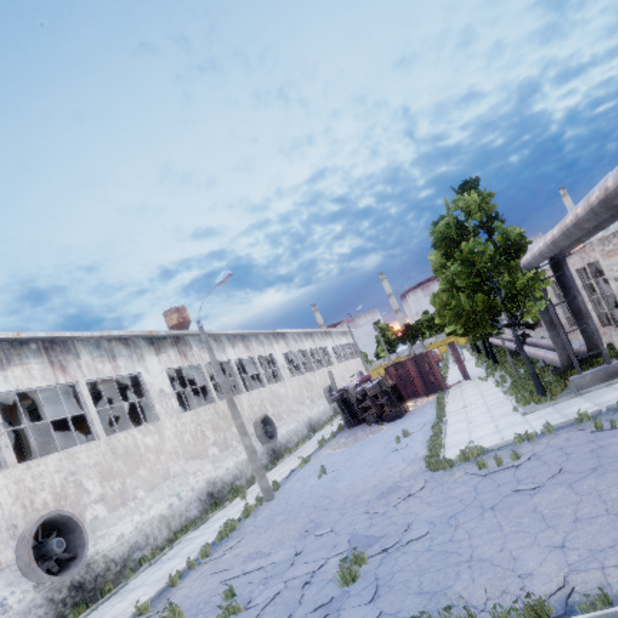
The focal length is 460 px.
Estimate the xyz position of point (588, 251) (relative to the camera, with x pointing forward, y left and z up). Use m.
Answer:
(19.84, -12.15, 2.39)

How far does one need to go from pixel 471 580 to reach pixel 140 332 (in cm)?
2049

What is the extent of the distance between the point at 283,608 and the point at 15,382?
13.2 meters

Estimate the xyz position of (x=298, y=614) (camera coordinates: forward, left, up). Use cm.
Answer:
(844, 21, -601)

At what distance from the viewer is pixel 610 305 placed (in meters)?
20.4

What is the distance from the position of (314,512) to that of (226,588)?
4.43m

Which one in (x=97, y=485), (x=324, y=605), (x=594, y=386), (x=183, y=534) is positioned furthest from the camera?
(x=183, y=534)

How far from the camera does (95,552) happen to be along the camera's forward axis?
16147 millimetres

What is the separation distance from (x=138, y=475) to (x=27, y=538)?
19.7ft

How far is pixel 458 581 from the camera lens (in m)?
7.28

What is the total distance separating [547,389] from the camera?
1814cm

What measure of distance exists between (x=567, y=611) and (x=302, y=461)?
21126mm

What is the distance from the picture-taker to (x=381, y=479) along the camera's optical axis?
15.7 meters

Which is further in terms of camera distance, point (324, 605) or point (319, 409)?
point (319, 409)

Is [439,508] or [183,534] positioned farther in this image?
[183,534]

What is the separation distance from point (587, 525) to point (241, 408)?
2532cm

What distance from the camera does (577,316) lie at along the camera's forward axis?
16851mm

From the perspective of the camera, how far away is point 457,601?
6.74 meters

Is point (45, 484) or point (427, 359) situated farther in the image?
point (427, 359)

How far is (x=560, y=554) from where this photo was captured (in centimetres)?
686

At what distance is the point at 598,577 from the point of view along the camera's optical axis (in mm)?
5948

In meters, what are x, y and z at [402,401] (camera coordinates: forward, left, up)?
(28.36, -5.95, -5.98)

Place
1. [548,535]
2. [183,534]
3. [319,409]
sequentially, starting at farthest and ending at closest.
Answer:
[319,409]
[183,534]
[548,535]
